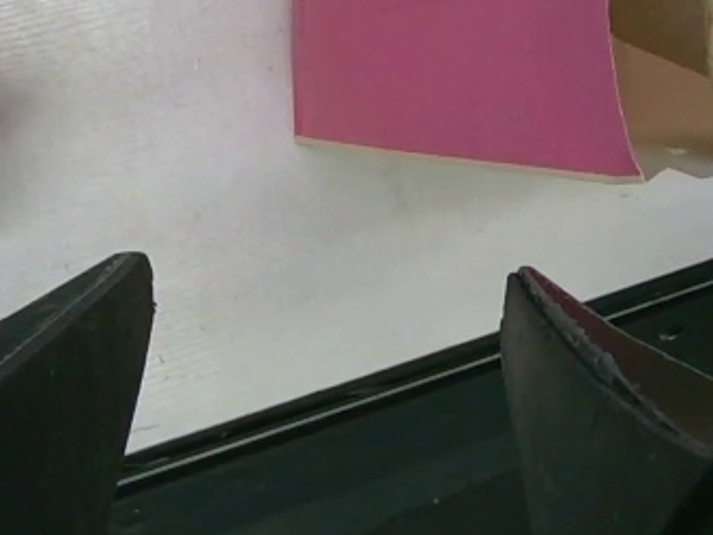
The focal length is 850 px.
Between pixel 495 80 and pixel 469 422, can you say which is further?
pixel 469 422

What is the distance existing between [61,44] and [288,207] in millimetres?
137

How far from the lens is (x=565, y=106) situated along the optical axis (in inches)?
7.45

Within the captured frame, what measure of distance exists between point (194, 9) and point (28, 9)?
0.252ft

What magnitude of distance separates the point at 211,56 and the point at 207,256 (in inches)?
3.94

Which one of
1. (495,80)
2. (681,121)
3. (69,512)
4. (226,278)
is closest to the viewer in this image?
(69,512)

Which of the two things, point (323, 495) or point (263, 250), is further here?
point (323, 495)

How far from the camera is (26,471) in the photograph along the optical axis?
97 millimetres

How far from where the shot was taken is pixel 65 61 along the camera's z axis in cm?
38.8

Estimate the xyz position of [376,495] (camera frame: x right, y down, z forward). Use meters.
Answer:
(0.011, 0.126, 0.485)

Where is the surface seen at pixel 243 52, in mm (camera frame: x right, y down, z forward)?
(-57, -108, 417)

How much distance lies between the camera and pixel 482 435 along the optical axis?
50.4cm

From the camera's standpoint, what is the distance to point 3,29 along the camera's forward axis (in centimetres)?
37.6

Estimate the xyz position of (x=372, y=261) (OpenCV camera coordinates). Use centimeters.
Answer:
(0.9, -0.4, 46.1)

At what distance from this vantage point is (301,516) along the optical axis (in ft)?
1.544

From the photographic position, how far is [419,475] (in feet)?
1.620

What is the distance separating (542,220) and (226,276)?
188mm

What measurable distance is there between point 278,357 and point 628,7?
305 millimetres

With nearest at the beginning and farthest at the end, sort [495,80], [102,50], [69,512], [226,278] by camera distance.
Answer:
[69,512] → [495,80] → [102,50] → [226,278]

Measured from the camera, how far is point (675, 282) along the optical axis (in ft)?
1.769

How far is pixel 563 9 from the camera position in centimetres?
18.3

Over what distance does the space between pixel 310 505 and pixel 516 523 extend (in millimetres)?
134

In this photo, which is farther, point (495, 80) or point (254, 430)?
point (254, 430)
